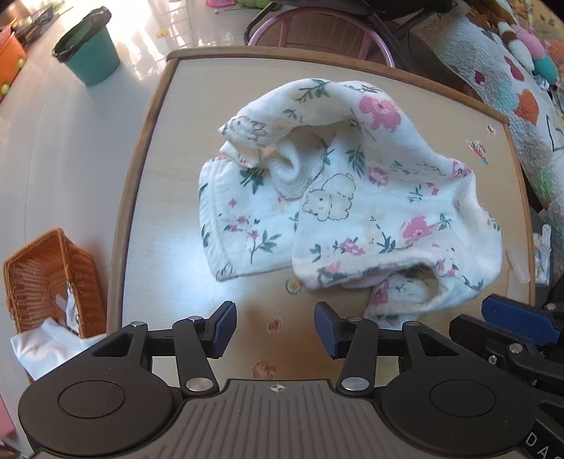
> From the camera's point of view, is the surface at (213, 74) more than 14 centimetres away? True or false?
true
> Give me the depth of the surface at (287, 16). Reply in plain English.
The camera is 45.2 centimetres from the surface at (287, 16).
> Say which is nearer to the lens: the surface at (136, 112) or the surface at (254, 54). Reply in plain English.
The surface at (254, 54) sits closer.
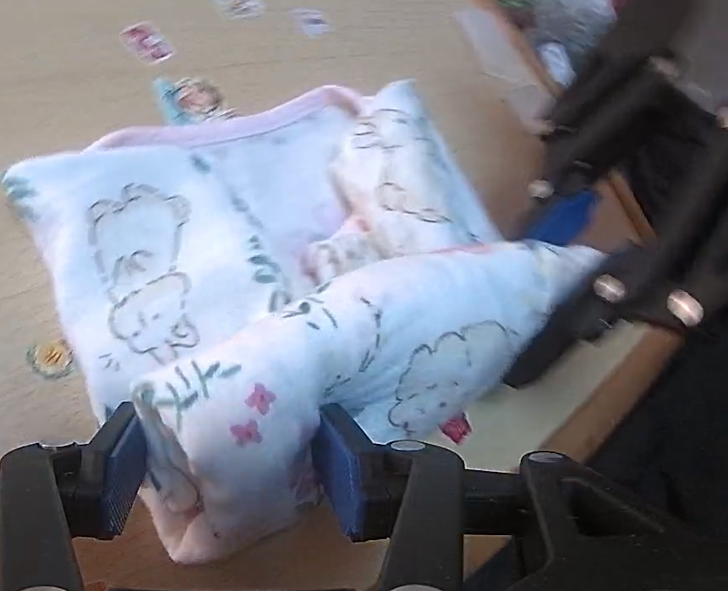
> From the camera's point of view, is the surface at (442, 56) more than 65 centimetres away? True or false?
false
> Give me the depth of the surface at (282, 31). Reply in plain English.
The camera is 24.8 centimetres from the surface at (282, 31).
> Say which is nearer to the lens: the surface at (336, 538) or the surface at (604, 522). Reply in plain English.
The surface at (604, 522) sits closer.
